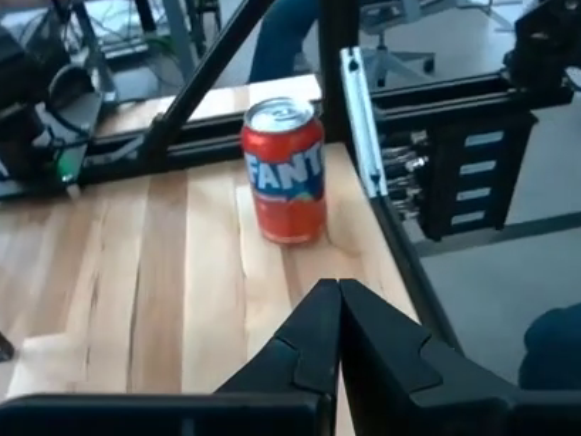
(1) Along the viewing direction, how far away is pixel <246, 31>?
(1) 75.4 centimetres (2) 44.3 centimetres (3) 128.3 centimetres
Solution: 2
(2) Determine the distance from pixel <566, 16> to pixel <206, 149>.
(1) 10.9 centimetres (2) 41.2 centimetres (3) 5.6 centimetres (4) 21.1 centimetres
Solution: 2
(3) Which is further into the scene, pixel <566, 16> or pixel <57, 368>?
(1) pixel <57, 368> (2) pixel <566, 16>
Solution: 2
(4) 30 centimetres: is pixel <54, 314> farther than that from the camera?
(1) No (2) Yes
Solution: 2
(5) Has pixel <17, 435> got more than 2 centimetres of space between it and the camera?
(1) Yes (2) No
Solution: 1
